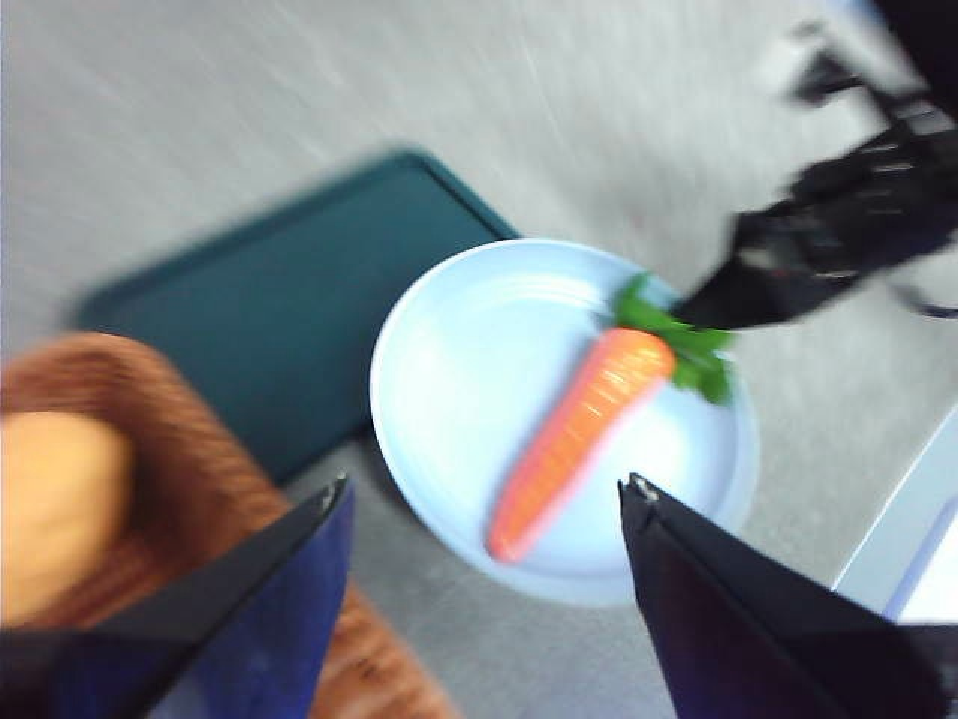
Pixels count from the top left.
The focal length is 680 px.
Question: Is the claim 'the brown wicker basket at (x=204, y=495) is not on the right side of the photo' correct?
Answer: Yes.

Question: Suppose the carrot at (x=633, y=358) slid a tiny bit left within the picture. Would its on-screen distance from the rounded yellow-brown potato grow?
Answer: No.

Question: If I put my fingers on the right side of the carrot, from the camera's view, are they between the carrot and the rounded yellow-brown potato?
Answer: No.

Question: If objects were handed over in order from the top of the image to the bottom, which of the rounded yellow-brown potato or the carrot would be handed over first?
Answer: The carrot.

